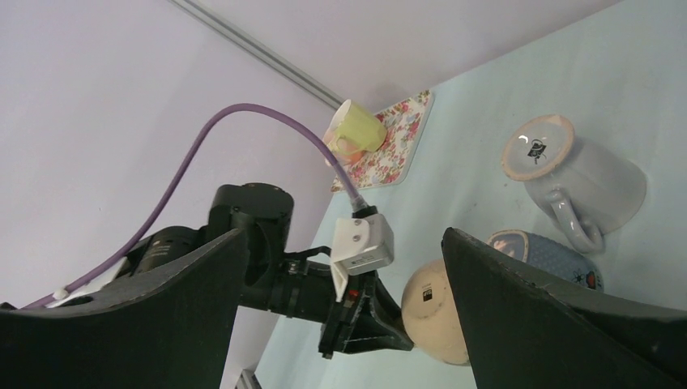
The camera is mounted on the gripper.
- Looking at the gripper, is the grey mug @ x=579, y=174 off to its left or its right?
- Right.
